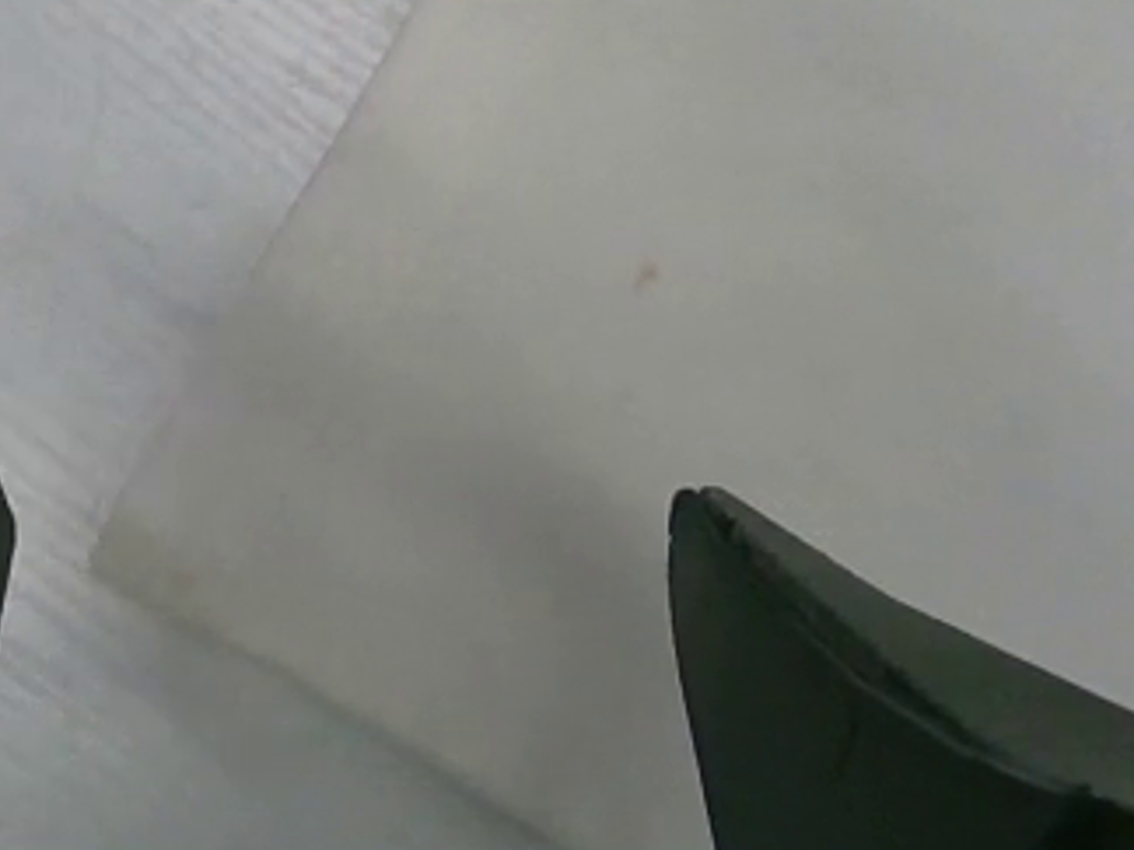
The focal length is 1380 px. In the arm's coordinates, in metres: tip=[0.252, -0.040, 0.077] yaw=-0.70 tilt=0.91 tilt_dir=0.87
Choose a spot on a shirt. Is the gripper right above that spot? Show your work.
Shirt: at (946, 201)
Where the gripper would land: (346, 476)
Offset right in the image ≈ 0.090 m
Offset up in the image ≈ 0.043 m
Image right, in the arm's axes = (cos(yaw), sin(yaw)) = (cos(-0.70), sin(-0.70)) = (0.765, -0.644)
Image up, in the arm's axes = (-sin(yaw), cos(yaw)) = (0.644, 0.765)
Move = offset right × image right + offset up × image up = 0.090 × (0.765, -0.644) + 0.043 × (0.644, 0.765) = (0.097, -0.025) m
New position = tip + move = (0.252, -0.040) + (0.097, -0.025) = (0.349, -0.065) m
Length of the move = √(0.097² + (-0.025)²) = 0.100 m
Lined up (within 0.02 m)? 0.100 ≥ 0.02, so no
